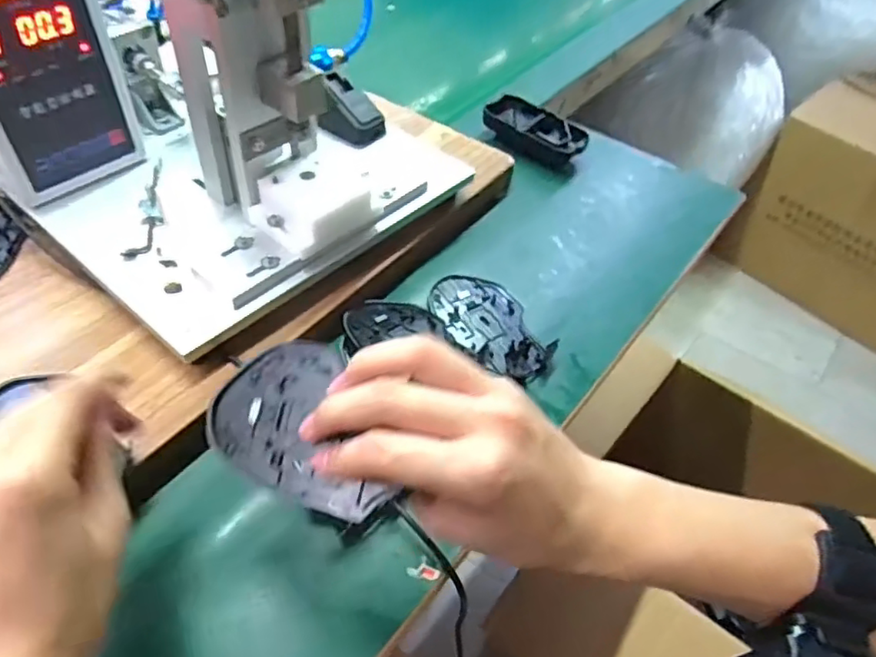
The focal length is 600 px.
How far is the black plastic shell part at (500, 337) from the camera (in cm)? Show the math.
Edges: (442, 278), (542, 376)
True span ≈ 11.2 cm
Apparent span = √((542 - 442)² + (376 - 278)²) = 140 px
Distance from the camera = focal length × true span / apparent span = 600 × 11.2 / 140 = 48.0 cm
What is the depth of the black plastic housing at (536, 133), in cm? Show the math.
Edges: (485, 105), (582, 153)
True span ≈ 11.4 cm
Apparent span = √((582 - 485)² + (153 - 105)²) = 108 px
Distance from the camera = focal length × true span / apparent span = 600 × 11.4 / 108 = 63.3 cm
